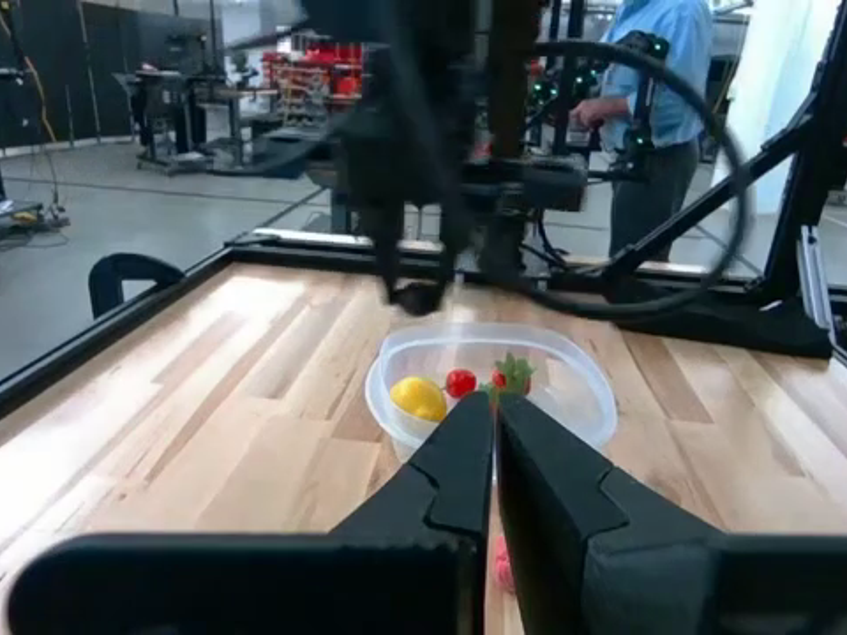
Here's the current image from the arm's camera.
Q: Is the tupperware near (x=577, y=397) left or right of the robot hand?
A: Right
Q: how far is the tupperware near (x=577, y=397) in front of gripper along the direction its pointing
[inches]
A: Around 13.2 inches
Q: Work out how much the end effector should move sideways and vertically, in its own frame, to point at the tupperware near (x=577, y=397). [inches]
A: 3.8 inches right and 6.6 inches down
